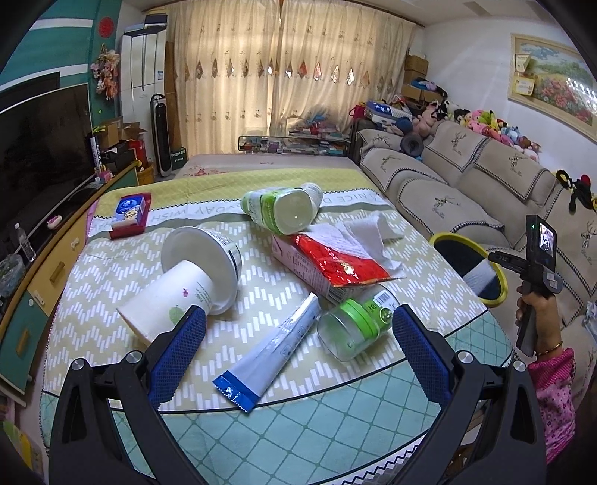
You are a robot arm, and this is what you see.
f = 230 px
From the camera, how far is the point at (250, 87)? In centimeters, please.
227.1 cm
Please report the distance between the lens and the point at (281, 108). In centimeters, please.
253.9 cm
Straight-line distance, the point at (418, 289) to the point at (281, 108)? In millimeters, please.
2917 mm
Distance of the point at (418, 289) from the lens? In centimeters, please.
28.2 cm
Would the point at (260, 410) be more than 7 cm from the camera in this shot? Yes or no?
yes
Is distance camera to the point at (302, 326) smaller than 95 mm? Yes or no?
no
